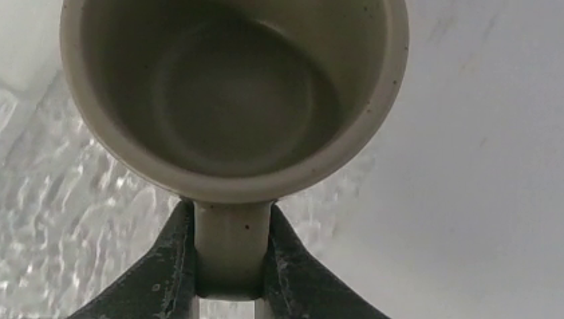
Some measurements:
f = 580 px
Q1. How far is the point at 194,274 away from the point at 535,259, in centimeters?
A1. roughly 16 cm

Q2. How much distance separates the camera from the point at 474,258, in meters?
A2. Maybe 0.22 m.

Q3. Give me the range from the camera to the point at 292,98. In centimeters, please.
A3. I'd estimate 14 cm.

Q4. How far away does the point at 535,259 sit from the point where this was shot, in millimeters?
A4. The point at 535,259 sits about 222 mm away.

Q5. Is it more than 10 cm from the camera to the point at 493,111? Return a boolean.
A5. true

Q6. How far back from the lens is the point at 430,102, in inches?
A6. About 9 in from the camera.

